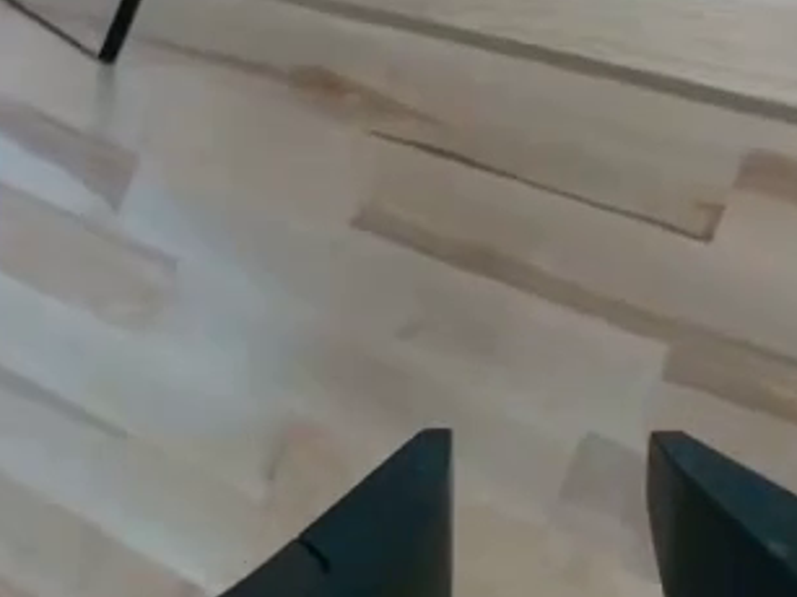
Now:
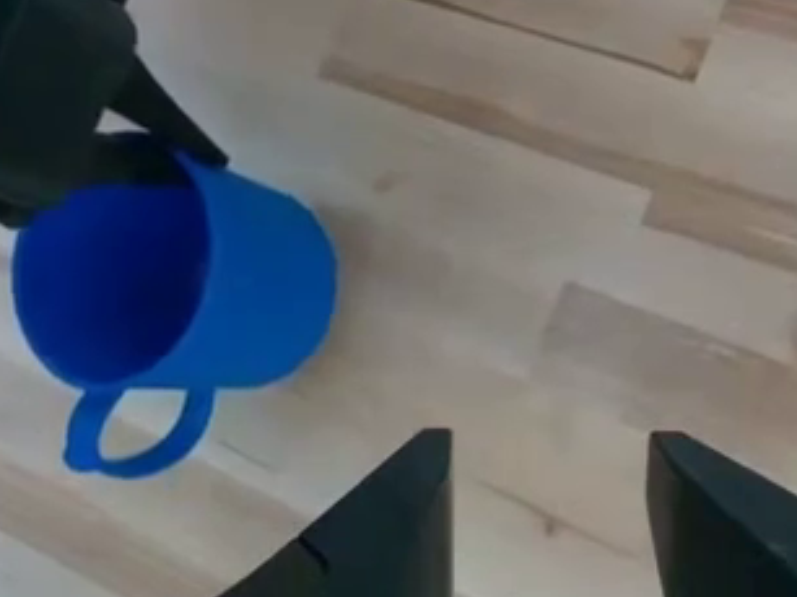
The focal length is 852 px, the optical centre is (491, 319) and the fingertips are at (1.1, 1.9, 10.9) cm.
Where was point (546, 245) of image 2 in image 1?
[566, 395]
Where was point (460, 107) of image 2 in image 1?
[486, 260]
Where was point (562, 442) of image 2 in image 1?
[578, 591]
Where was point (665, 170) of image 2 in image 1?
[684, 326]
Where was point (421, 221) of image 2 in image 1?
[443, 368]
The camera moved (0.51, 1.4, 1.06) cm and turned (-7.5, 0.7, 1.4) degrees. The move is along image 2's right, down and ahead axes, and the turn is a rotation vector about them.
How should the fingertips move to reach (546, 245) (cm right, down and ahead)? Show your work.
Match in image 1: (566, 395)
Lens distortion: small
Without the rotation = (566, 395) rotated by (7.5, -0.7, -1.4) degrees = (556, 282)
Disparity in y = 282 - 245 = 37 px
Pixels from centre = 282 - 319 = -37 px
Depth = (focal length * move down - pixels from centre * move ahead) / disparity = (852 * 1.4 - (-37) * 1.06) / 37 = (1192.8 - (-39.22)) / 37 = 1232.02 / 37 = 33.3 cm
Right of the camera = (x - centre x) * depth / focal length = (546 - 491) * 33.3 / 852 = 2.1 cm
Down from the camera = (y - centre y) * depth / focal length = (245 - 319) * 33.3 / 852 = -2.9 cm
Offset = (right, down, depth) - fingertips = (2.1, -2.9, 33.3) - (1.1, 1.9, 10.9) = (1.0, -4.8, 22.4) cm
If I closed now, would that point be between the fingertips? no
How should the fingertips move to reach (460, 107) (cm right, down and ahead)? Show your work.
Match in image 1: (486, 260)
Lens distortion: small
Without the rotation = (486, 260) rotated by (7.5, -0.7, -1.4) degrees = (473, 147)
Disparity in y = 147 - 107 = 40 px
Pixels from centre = 147 - 319 = -172 px
Depth = (focal length * move down - pixels from centre * move ahead) / disparity = (852 * 1.4 - (-172) * 1.06) / 40 = (1192.8 - (-182.32)) / 40 = 1375.12 / 40 = 34.4 cm
Right of the camera = (x - centre x) * depth / focal length = (460 - 491) * 34.4 / 852 = -1.3 cm
Down from the camera = (y - centre y) * depth / focal length = (107 - 319) * 34.4 / 852 = -8.6 cm
Offset = (right, down, depth) - fingertips = (-1.3, -8.6, 34.4) - (1.1, 1.9, 10.9) = (-2.4, -10.5, 23.5) cm
If I closed now, would that point be between the fingertips? no
